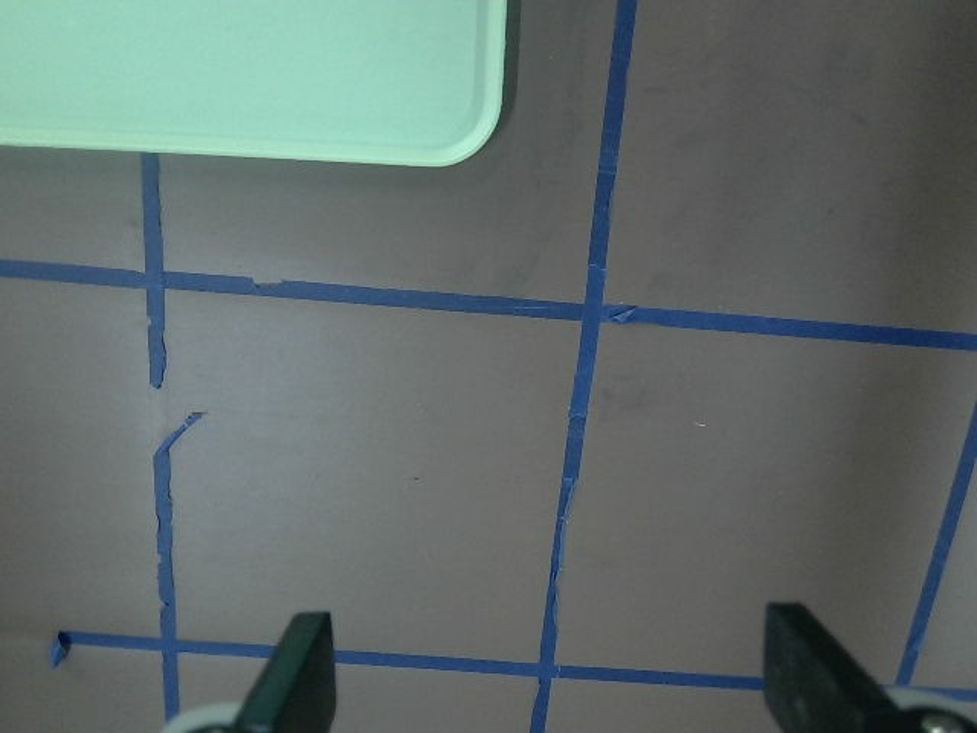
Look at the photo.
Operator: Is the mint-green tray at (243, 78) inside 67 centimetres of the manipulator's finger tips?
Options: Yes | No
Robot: Yes
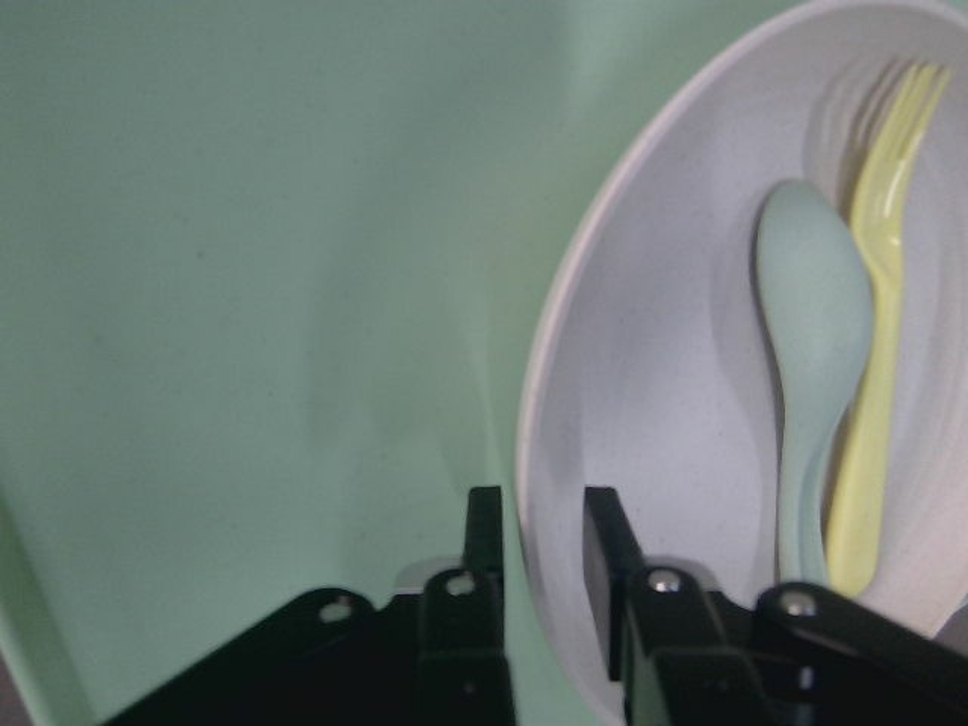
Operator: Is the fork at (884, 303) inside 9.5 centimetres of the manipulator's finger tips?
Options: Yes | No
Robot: No
